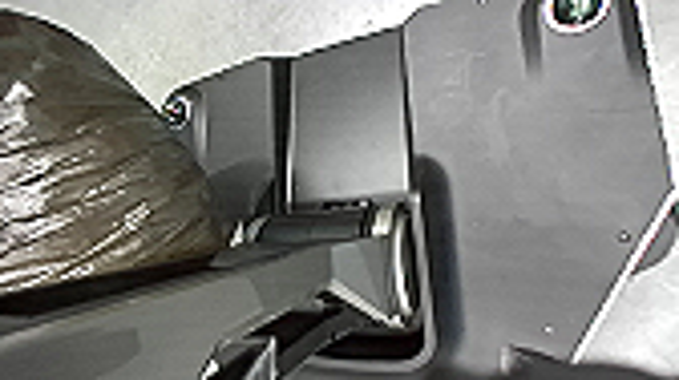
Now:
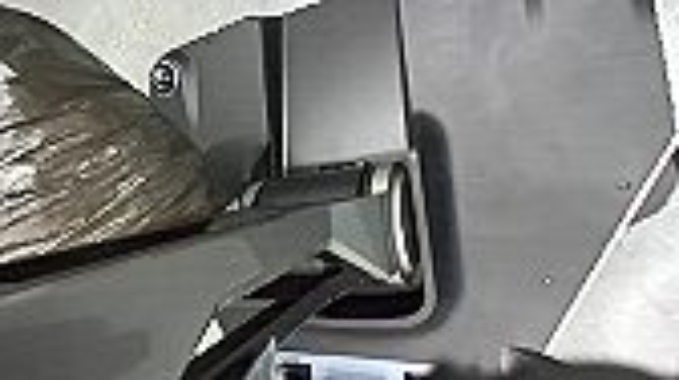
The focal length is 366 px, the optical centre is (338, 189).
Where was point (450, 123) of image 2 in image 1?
[452, 168]
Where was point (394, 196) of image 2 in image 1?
[395, 236]
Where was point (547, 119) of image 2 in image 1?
[547, 168]
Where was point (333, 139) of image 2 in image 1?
[337, 177]
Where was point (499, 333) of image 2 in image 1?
out of view
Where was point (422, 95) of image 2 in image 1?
[425, 139]
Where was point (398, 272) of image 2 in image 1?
[397, 316]
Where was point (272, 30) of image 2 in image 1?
[283, 71]
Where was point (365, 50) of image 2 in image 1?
[371, 93]
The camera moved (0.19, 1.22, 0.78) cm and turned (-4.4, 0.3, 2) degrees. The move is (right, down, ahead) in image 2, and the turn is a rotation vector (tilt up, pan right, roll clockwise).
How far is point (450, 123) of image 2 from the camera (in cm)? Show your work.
In image 1: (452, 168)
Lens distortion: small
Without the rotation = (452, 168) rotated by (4.4, -0.3, -2) degrees = (449, 136)
Parallax in y = 136 - 123 = 13 px
Pixels from centre = 136 - 189 = -53 px
Depth = (focal length * move down - pixels from centre * move ahead) / parallax = (366 * 1.22 - (-53) * 0.78) / 13 = (446.52 - (-41.34)) / 13 = 487.86 / 13 = 37.5 cm
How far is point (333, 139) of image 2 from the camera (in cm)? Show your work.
In image 1: (337, 177)
Lens distortion: small
Without the rotation = (337, 177) rotated by (4.4, -0.3, -2) degrees = (334, 149)
Parallax in y = 149 - 139 = 10 px
Pixels from centre = 149 - 189 = -40 px
Depth = (focal length * move down - pixels from centre * move ahead) / parallax = (366 * 1.22 - (-40) * 0.78) / 10 = (446.52 - (-31.2)) / 10 = 477.72 / 10 = 47.8 cm
